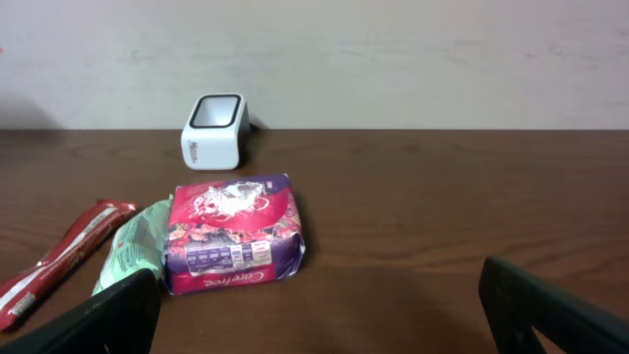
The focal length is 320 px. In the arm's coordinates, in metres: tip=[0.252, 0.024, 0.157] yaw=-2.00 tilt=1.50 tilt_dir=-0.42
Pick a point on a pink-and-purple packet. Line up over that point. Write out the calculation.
Pink-and-purple packet: pixel (234, 244)
Where the gripper would land: below the picture
Error right in the picture ≈ -0.074 m
Error up in the picture ≈ 0.150 m
Picture right, in the arm's axes = (cos(yaw), sin(yaw)) = (cos(-2.00), sin(-2.00)) = (-0.416, -0.909)
Picture up, in the arm's axes = (-sin(yaw), cos(yaw)) = (0.909, -0.416)
Move = error right × picture right + error up × picture up = -0.074 × (-0.416, -0.909) + 0.150 × (0.909, -0.416) = (0.167, 0.005) m
Target = tip + move = (0.252, 0.024) + (0.167, 0.005) = (0.419, 0.029) m
Length of the move = √(0.167² + 0.005²) = 0.167 m
Lined up to begin with (within 0.02 m)? 0.167 ≥ 0.02, so no
